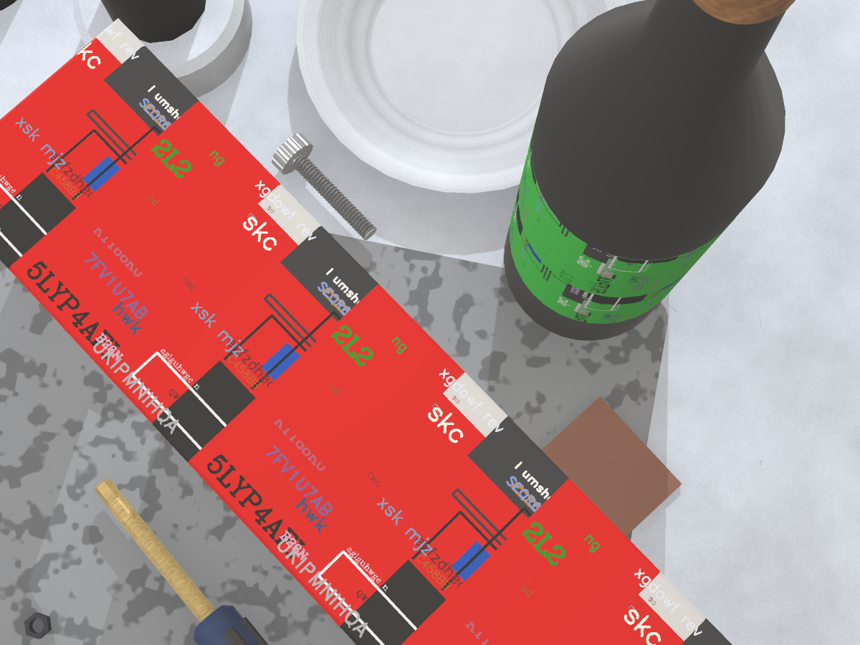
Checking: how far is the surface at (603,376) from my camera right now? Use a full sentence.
The range from the camera to the surface at (603,376) is 22.2 inches.

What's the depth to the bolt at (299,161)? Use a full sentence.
The camera is separated from the bolt at (299,161) by 22.4 inches.

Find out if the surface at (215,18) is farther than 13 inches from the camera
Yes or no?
yes

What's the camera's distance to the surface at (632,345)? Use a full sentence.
From where the picture was taken, the surface at (632,345) is about 22.3 inches away.

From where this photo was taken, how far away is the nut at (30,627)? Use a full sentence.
The depth of the nut at (30,627) is 21.2 inches.

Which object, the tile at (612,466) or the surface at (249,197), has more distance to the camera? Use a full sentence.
Comparing the tile at (612,466) with the surface at (249,197), the object at greater depth is the tile at (612,466).

